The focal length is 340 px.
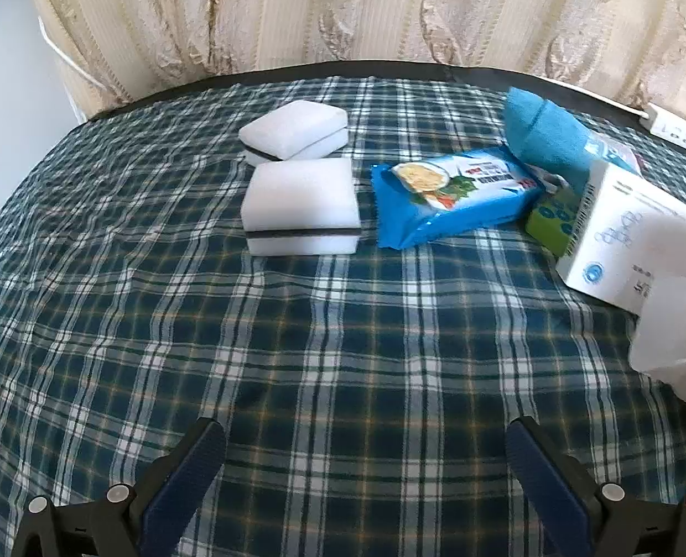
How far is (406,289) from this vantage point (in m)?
0.146

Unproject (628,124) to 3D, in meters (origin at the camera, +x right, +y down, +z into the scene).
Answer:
(0.385, -0.234, 0.312)

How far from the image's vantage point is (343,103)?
0.285 meters

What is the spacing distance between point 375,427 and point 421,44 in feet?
1.438

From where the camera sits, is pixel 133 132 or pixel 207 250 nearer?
pixel 207 250

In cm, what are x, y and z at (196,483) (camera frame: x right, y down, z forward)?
(-4.3, 5.7, 7.8)

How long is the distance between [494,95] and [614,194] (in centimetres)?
25.9

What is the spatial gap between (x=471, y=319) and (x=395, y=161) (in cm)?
12.5

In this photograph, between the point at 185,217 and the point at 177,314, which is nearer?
the point at 177,314

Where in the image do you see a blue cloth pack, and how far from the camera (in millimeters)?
(542, 132), 142 millimeters

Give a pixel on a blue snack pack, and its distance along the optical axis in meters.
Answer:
[448,193], 0.156 meters

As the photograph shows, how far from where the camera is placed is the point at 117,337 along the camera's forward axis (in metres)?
0.139

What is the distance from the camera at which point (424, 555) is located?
0.260 ft

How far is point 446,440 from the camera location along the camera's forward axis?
0.103 meters

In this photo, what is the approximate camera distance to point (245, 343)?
5.24 inches

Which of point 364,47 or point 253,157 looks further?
point 364,47

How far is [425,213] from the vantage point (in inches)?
5.95

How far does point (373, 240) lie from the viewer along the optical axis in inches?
6.54

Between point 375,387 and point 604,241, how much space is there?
0.121 metres
